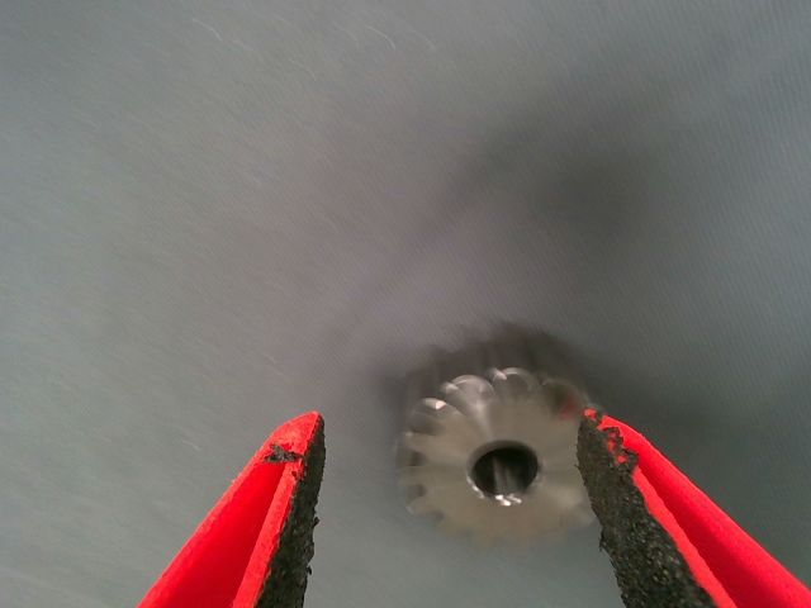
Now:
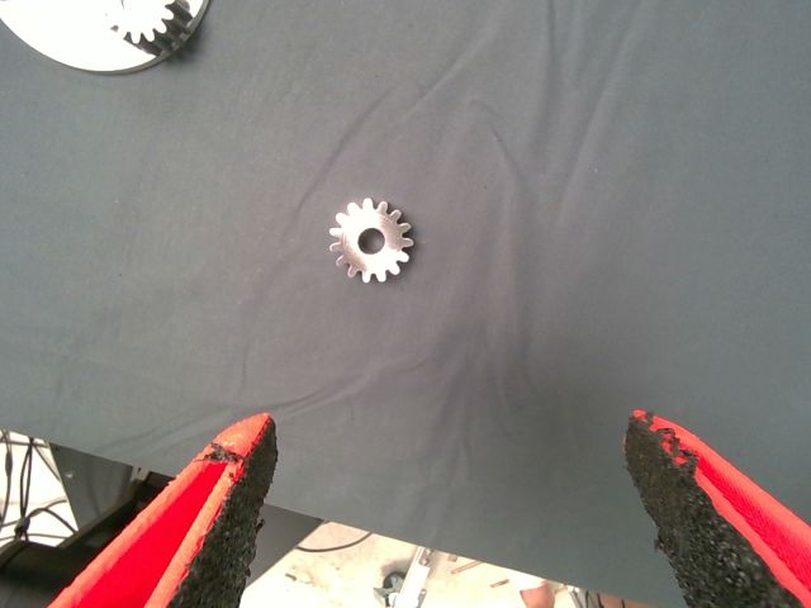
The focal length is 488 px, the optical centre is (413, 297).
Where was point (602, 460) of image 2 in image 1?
out of view
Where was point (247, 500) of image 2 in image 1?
on the gripper
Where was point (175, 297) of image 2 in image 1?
[73, 470]
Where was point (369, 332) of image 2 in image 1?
[462, 569]
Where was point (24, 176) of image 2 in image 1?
out of view
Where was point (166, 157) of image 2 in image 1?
[10, 190]
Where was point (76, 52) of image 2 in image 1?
out of view
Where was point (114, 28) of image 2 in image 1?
out of view
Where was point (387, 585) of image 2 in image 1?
hidden
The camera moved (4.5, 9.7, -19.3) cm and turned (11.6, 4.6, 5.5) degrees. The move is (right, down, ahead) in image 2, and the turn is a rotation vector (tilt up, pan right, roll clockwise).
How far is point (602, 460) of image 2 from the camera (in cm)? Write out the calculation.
In image 1: out of view, so can't triangulate
Depth by eye ≈ 35.8 cm
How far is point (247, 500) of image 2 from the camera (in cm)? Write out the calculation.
In image 1: it moves with the camera, so can't triangulate
Depth by eye ≈ 8.1 cm
